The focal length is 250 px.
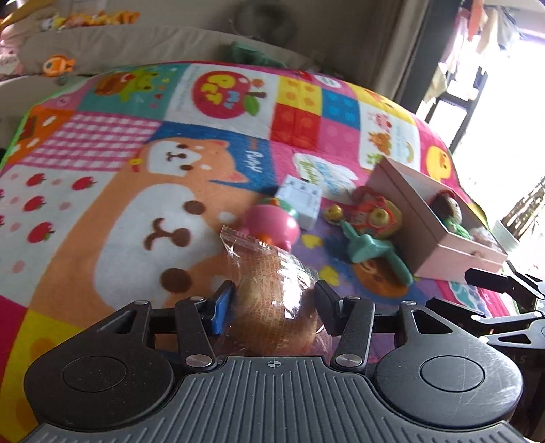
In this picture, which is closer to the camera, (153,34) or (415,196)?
(415,196)

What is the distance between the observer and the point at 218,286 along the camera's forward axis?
0.18 m

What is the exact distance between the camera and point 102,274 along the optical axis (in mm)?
150

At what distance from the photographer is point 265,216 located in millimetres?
210

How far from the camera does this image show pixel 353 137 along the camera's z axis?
1.688 ft

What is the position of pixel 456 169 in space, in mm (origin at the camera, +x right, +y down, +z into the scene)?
(562, -170, 624)

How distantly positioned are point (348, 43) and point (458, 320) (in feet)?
4.76

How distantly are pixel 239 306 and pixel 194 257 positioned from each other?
8.6 cm

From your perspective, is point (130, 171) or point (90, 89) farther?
point (90, 89)

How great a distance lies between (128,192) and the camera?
0.23 metres

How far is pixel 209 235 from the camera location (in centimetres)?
21.5

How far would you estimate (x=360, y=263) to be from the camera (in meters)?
0.25

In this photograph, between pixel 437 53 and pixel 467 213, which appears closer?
pixel 467 213

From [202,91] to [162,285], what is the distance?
1.338 feet

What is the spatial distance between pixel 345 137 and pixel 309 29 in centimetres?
100.5

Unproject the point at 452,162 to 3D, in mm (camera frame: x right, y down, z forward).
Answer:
(546, -192, 621)

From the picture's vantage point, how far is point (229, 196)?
270mm

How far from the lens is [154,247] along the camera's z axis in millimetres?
185

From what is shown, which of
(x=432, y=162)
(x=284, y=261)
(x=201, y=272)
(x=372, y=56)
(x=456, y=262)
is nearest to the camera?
(x=284, y=261)

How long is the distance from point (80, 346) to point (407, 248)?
12.58 inches

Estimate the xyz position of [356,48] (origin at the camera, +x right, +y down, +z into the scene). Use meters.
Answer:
(0.418, -0.888, 1.010)

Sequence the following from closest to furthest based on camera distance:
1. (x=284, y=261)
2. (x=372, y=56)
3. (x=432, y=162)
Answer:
(x=284, y=261), (x=432, y=162), (x=372, y=56)

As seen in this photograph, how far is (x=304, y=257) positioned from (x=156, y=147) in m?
0.26
